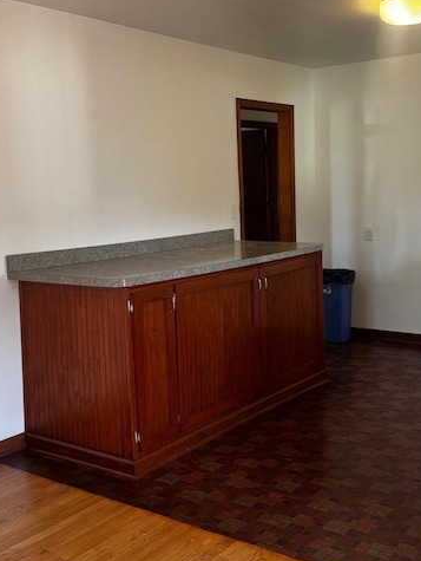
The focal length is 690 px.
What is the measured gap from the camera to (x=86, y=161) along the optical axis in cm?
400

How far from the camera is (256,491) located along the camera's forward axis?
308cm

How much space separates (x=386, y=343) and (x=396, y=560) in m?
3.49

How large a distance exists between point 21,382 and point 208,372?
100cm

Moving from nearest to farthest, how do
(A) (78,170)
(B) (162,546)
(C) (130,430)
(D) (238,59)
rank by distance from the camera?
(B) (162,546) < (C) (130,430) < (A) (78,170) < (D) (238,59)

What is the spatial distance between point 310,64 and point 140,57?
2000 mm

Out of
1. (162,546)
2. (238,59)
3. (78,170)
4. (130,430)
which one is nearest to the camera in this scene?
(162,546)

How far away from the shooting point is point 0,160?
11.7ft

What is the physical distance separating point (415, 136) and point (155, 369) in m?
3.33

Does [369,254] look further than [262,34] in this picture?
Yes

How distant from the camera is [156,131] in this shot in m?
4.49

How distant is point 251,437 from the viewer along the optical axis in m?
3.77

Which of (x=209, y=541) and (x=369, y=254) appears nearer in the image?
(x=209, y=541)

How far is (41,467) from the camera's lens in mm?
3502

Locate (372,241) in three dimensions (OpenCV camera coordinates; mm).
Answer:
(1398, -338, 5927)

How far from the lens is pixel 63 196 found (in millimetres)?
3882

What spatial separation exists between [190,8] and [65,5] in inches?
26.8

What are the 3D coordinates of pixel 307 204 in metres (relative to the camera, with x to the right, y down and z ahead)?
(0.87, -0.68, 6.16)

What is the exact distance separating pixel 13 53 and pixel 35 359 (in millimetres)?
1597

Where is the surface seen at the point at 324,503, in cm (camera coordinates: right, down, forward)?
(48, 94, 292)

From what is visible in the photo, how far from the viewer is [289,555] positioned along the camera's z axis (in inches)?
99.4

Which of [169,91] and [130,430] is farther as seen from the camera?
[169,91]

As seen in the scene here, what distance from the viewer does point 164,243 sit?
456 centimetres
